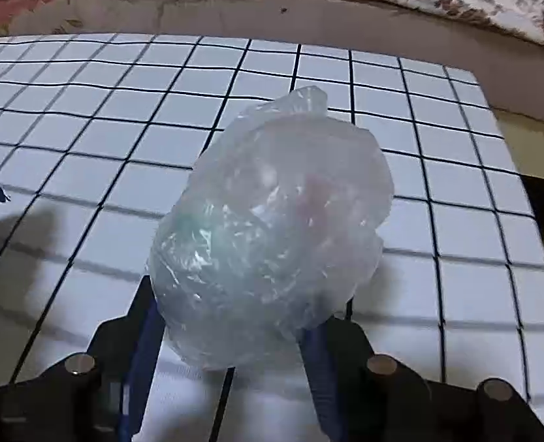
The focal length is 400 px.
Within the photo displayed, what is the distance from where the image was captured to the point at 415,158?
0.24 meters

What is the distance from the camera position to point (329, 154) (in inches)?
3.76

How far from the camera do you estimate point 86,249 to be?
0.19 metres

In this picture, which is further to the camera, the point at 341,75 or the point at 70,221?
the point at 341,75

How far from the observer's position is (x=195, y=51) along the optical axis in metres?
0.32

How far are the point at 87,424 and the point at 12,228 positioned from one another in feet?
0.56

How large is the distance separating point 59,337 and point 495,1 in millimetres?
471

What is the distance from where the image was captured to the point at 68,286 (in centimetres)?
17.3

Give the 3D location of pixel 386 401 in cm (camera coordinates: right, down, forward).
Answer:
(2.3, 3.5, 6.9)

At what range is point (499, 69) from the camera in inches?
14.91

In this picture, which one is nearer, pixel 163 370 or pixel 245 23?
pixel 163 370

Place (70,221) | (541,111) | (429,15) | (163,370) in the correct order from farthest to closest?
1. (541,111)
2. (429,15)
3. (70,221)
4. (163,370)

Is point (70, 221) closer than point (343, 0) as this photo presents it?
Yes

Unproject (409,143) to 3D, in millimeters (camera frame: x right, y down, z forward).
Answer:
(92, -50, 252)

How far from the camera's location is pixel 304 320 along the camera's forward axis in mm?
92

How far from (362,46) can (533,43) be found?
0.675 ft

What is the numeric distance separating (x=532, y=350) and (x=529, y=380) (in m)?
0.02

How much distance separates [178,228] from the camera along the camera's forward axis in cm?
9.9

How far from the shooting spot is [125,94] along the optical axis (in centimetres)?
27.6

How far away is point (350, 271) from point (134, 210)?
14.7 cm

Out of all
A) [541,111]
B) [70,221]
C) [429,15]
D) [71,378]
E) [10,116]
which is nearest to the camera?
[71,378]

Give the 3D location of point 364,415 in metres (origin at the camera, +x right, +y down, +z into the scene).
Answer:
(0.019, 0.038, 0.070)

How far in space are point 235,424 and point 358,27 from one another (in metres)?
0.37
